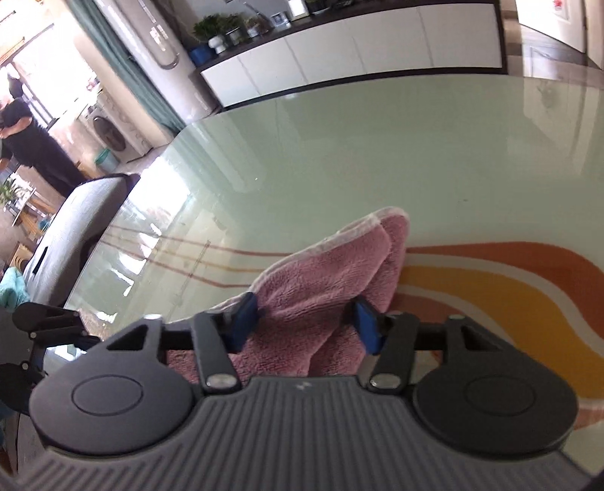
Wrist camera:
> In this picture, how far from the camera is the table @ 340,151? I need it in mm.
It's about 324 mm away.
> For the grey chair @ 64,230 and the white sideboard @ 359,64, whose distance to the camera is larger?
The white sideboard is deeper.
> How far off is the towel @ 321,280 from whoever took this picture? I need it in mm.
About 136 mm.
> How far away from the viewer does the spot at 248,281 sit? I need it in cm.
Looks like 26.4 cm.
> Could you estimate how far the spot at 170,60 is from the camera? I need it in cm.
172.2 cm, roughly.
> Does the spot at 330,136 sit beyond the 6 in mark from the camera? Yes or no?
Yes.
